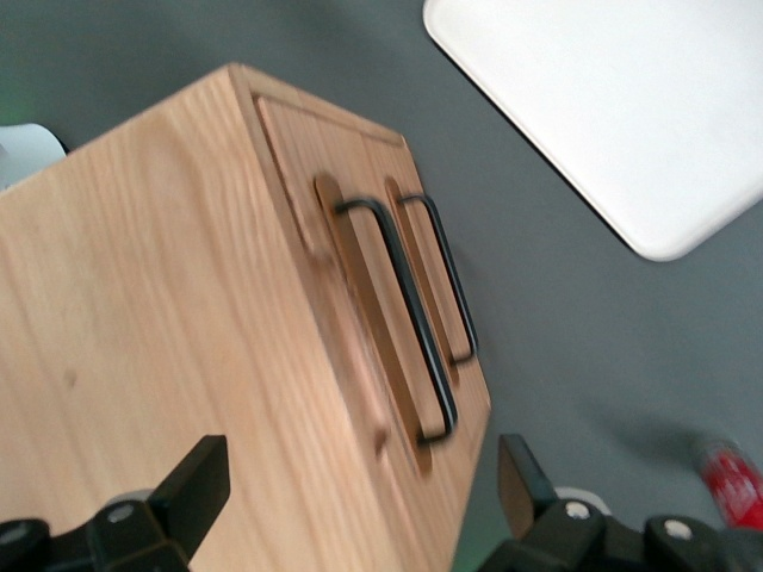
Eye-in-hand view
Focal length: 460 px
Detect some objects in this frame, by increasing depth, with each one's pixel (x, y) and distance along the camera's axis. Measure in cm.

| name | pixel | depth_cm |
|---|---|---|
| wooden cabinet | [243, 257] | 23.0 |
| red soda can | [736, 485] | 44.7 |
| white tray | [651, 110] | 46.0 |

